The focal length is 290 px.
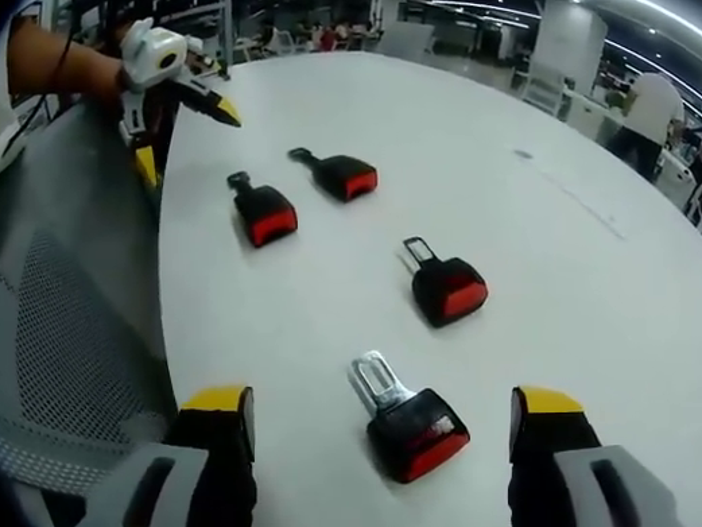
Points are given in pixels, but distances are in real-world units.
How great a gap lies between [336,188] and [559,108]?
3240mm

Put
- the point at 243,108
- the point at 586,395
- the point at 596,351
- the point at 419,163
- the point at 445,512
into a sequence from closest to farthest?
1. the point at 445,512
2. the point at 586,395
3. the point at 596,351
4. the point at 419,163
5. the point at 243,108

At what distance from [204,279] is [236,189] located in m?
0.15

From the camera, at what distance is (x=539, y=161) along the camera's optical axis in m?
0.50

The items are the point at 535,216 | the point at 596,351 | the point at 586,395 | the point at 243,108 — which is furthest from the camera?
the point at 243,108

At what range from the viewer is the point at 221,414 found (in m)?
0.07

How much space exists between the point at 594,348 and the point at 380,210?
0.938ft

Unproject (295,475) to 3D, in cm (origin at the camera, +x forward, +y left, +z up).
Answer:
(14.2, 3.7, -13.2)

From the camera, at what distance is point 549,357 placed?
19.9 cm

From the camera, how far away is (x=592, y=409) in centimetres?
15.9

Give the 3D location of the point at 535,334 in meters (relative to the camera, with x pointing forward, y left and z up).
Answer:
(0.216, -0.167, -0.064)

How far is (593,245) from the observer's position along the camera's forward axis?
1.053 feet

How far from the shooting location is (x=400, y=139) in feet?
1.55

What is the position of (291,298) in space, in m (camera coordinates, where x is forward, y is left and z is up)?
(0.238, 0.050, -0.029)

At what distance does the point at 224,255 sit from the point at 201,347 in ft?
0.34

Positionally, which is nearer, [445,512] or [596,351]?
[445,512]

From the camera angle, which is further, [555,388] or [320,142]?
[320,142]

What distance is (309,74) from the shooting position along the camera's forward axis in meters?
0.85

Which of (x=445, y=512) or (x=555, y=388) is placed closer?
(x=445, y=512)

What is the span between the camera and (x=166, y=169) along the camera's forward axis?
0.40 metres

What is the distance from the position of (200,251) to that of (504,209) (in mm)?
387

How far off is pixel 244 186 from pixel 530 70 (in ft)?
11.67

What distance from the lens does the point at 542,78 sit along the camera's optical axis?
2.15m
